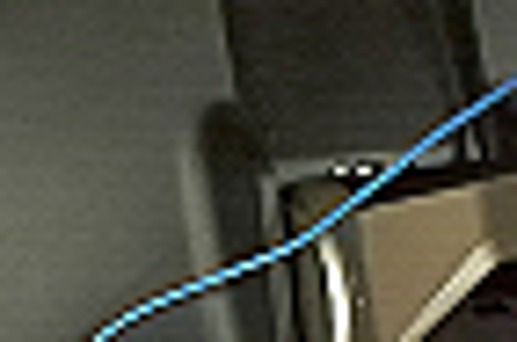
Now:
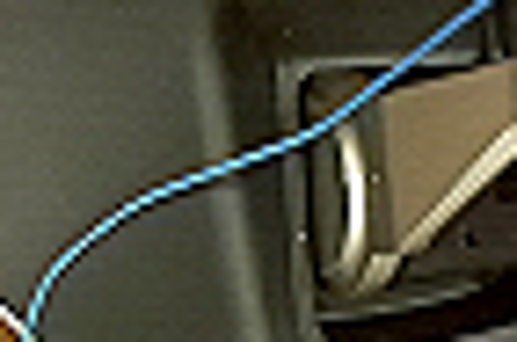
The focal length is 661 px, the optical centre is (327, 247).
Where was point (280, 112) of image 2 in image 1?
[265, 223]
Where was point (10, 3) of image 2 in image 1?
[3, 131]
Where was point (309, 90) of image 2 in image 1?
[292, 200]
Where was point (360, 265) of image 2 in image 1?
out of view
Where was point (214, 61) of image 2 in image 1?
[200, 174]
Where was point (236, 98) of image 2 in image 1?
[222, 208]
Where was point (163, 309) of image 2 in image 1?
out of view
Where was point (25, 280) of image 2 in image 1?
out of view
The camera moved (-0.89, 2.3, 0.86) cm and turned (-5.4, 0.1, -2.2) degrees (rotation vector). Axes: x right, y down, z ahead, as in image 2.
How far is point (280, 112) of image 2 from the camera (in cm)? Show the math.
In image 1: (265, 223)
Lens distortion: small
Without the rotation = (265, 223) rotated by (5.4, -0.1, 2.2) degrees = (266, 158)
Disparity in y = 158 − 112 = 46 px
Pixels from centre = 158 − 247 = -89 px
Depth = (focal length × move down − pixels from centre × move ahead) / disparity = (661 × 2.3 − (-89) × 0.86) / 46 = (1520.3 − (-76.54)) / 46 = 1596.84 / 46 = 34.7 cm
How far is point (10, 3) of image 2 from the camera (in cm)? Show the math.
In image 1: (3, 131)
Lens distortion: small
Without the rotation = (3, 131) rotated by (5.4, -0.1, 2.2) degrees = (0, 53)
Disparity in y = 53 − 3 = 50 px
Pixels from centre = 53 − 247 = -194 px
Depth = (focal length × move down − pixels from centre × move ahead) / disparity = (661 × 2.3 − (-194) × 0.86) / 50 = (1520.3 − (-166.84)) / 50 = 1687.14 / 50 = 33.7 cm
